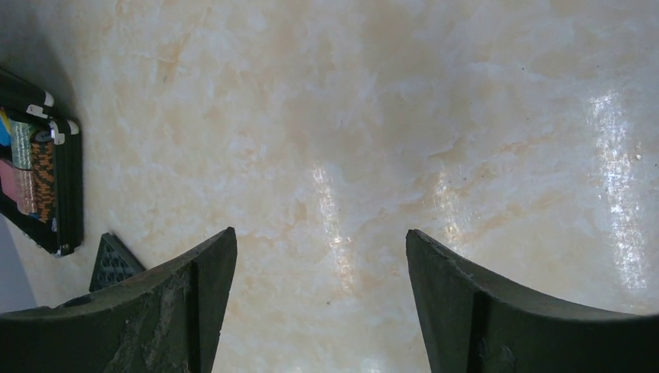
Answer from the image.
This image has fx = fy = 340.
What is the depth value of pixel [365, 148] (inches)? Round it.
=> About 10 in.
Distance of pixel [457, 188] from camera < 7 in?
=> No.
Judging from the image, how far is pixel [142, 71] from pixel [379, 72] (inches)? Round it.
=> The distance is about 11 in.
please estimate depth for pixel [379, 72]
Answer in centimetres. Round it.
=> It's roughly 25 cm from the lens.
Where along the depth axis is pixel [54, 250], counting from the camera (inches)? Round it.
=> Around 19 in.
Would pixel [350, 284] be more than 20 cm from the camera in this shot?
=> Yes.
